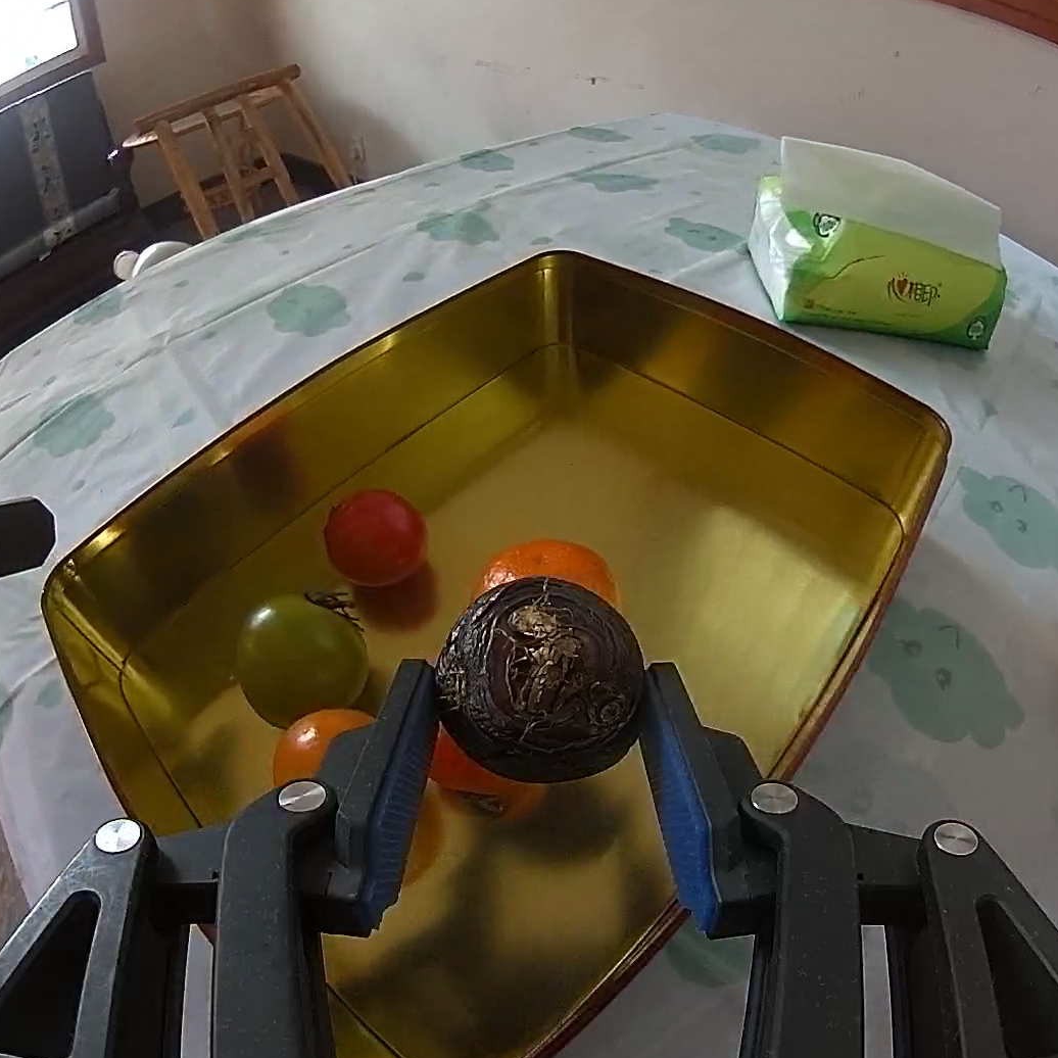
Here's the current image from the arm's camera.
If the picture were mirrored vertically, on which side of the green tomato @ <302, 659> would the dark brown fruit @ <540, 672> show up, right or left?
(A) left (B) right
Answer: B
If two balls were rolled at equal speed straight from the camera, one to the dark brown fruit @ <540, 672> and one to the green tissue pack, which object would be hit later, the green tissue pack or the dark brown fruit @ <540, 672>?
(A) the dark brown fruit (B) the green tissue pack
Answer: B
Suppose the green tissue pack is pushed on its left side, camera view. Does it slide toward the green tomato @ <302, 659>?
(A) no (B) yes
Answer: A
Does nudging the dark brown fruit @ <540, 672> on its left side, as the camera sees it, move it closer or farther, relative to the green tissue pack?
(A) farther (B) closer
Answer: B
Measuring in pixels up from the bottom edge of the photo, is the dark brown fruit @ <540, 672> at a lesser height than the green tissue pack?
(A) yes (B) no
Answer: A
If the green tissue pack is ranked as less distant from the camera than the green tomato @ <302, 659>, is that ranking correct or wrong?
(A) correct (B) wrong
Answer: B
